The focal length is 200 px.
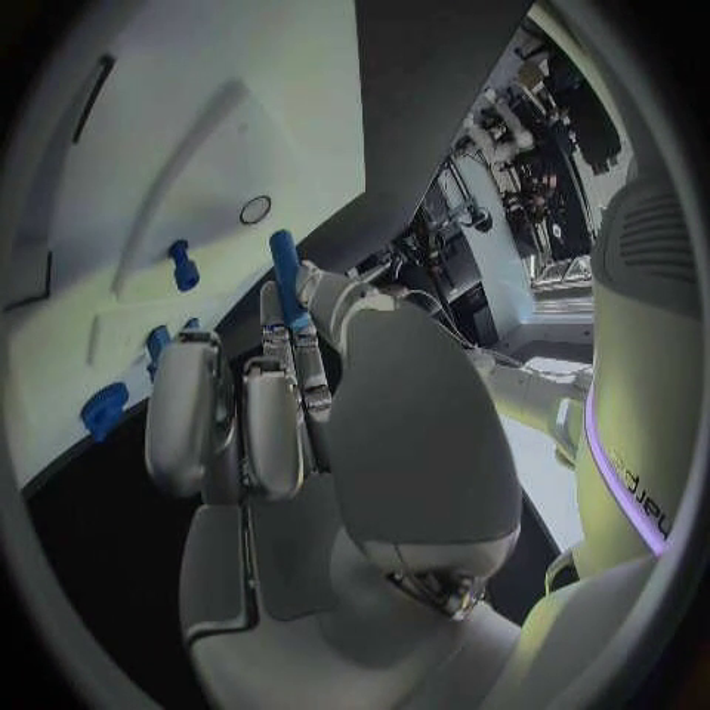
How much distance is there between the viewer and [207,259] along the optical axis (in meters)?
0.11

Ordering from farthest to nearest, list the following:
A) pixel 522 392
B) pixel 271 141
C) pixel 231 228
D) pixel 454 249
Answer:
pixel 454 249
pixel 522 392
pixel 231 228
pixel 271 141

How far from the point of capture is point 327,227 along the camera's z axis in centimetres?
21.7

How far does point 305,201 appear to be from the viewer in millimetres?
141

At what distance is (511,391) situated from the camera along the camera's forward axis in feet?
1.12

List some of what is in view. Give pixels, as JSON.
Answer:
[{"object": "long blue peg", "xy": [287, 281]}]

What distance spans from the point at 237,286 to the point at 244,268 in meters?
0.03

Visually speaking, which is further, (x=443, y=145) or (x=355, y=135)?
(x=443, y=145)

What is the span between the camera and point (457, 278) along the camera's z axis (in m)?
1.27

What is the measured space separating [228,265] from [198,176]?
0.09 m

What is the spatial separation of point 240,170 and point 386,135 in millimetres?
118

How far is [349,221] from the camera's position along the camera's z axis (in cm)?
24.7

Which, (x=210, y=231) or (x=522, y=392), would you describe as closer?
(x=210, y=231)

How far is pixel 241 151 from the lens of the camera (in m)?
0.07

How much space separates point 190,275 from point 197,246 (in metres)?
0.02

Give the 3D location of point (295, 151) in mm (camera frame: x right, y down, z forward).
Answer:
(-32, -93, 89)

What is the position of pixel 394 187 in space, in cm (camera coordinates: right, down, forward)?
(5.7, -17.6, 22.5)

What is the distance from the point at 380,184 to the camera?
0.645 feet
